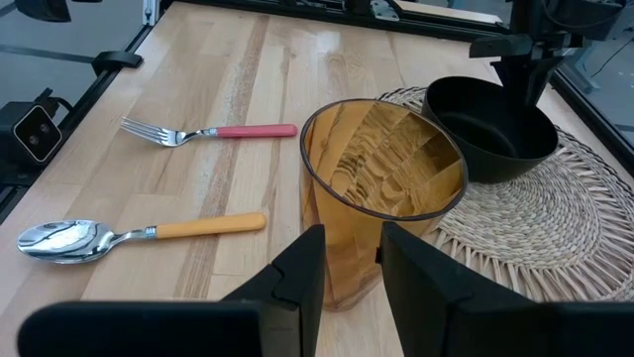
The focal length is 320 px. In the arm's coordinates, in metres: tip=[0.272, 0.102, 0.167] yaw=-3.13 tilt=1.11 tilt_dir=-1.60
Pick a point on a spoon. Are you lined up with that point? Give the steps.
Spoon: pixel (64, 242)
Going straight down, the gripper lands: below the picture
Error right in the picture ≈ -0.199 m
Error up in the picture ≈ 0.072 m
Picture right, in the arm's axes = (cos(yaw), sin(yaw)) = (cos(-3.13), sin(-3.13)) = (-1.000, -0.012)
Picture up, in the arm's axes = (-sin(yaw), cos(yaw)) = (0.012, -1.000)
Move = error right × picture right + error up × picture up = -0.199 × (-1.000, -0.012) + 0.072 × (0.012, -1.000) = (0.200, -0.070) m
New position = tip + move = (0.272, 0.102) + (0.200, -0.070) = (0.472, 0.032) m
Length of the move = √(0.200² + (-0.070)²) = 0.212 m
Lined up (within 0.02 m)? 0.212 ≥ 0.02, so no
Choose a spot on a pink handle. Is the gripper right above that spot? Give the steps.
Pink handle: pixel (280, 129)
Going straight down, the gripper lands: below the picture
Error right in the picture ≈ -0.045 m
Error up in the picture ≈ 0.252 m
Picture right, in the arm's axes = (cos(yaw), sin(yaw)) = (cos(-3.13), sin(-3.13)) = (-1.000, -0.012)
Picture up, in the arm's axes = (-sin(yaw), cos(yaw)) = (0.012, -1.000)
Move = error right × picture right + error up × picture up = -0.045 × (-1.000, -0.012) + 0.252 × (0.012, -1.000) = (0.048, -0.251) m
New position = tip + move = (0.272, 0.102) + (0.048, -0.251) = (0.320, -0.149) m
Length of the move = √(0.048² + (-0.251)²) = 0.256 m
Lined up (within 0.02 m)? 0.256 ≥ 0.02, so no
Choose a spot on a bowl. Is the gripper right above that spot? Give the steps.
Bowl: pixel (502, 134)
Going straight down, the gripper lands: below the picture
Error right in the picture ≈ 0.254 m
Error up in the picture ≈ 0.281 m
Picture right, in the arm's axes = (cos(yaw), sin(yaw)) = (cos(-3.13), sin(-3.13)) = (-1.000, -0.012)
Picture up, in the arm's axes = (-sin(yaw), cos(yaw)) = (0.012, -1.000)
Move = error right × picture right + error up × picture up = 0.254 × (-1.000, -0.012) + 0.281 × (0.012, -1.000) = (-0.251, -0.284) m
New position = tip + move = (0.272, 0.102) + (-0.251, -0.284) = (0.021, -0.182) m
Length of the move = √((-0.251)² + (-0.284)²) = 0.379 m
Lined up (within 0.02 m)? 0.379 ≥ 0.02, so no
